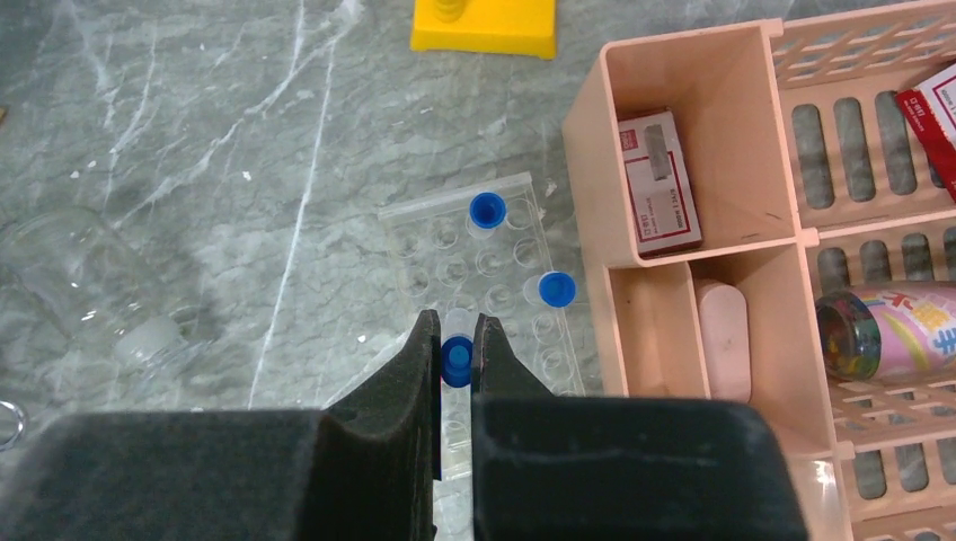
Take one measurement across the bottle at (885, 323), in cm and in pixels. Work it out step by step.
True size ≈ 4.6 cm
Opposite edges: (885, 283), (885, 380)
Apparent size = 380 − 283 = 97 px
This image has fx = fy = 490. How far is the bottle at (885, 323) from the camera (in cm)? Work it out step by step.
Depth = focal length × true size / apparent size = 490 × 4.6 / 97 = 23.2 cm
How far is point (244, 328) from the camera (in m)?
0.263
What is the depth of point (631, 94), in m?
0.234
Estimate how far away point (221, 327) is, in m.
0.263
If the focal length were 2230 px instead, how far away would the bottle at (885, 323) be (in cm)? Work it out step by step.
Depth = focal length × true size / apparent size = 2230 × 4.6 / 97 = 105.8 cm
